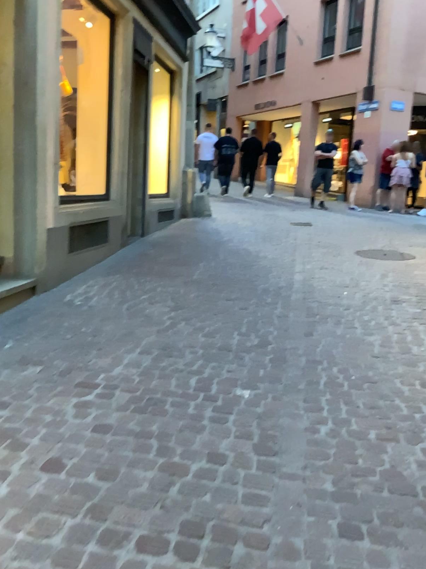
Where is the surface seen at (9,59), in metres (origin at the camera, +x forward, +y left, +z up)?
(4.25, 1.54, 1.70)

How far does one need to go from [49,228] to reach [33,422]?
7.89ft

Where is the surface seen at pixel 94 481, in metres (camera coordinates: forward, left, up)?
(2.10, 0.44, -0.73)

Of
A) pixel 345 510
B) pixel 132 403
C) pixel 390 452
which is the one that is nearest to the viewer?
pixel 345 510

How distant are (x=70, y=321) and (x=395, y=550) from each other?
8.80ft

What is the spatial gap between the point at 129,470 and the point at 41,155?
297 centimetres

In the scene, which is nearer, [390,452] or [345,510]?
[345,510]

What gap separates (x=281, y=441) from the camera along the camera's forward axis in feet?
8.12

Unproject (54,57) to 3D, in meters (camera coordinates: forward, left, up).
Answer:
(4.35, 1.22, 1.75)

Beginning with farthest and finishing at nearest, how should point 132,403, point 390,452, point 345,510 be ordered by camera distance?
point 132,403, point 390,452, point 345,510

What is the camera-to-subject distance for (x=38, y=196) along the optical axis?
14.5ft

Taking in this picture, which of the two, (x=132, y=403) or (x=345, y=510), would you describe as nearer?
(x=345, y=510)

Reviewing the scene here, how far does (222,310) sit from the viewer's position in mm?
4378

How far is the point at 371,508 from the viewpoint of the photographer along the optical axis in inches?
79.9

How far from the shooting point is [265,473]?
222 centimetres

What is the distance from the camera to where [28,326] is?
375 cm

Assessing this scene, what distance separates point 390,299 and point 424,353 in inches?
54.3

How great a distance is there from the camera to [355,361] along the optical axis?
3463mm

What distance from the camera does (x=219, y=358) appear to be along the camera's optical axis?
3.41 meters

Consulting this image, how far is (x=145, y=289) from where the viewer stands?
483 centimetres

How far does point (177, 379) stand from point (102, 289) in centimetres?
188

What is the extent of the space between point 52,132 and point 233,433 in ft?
9.88
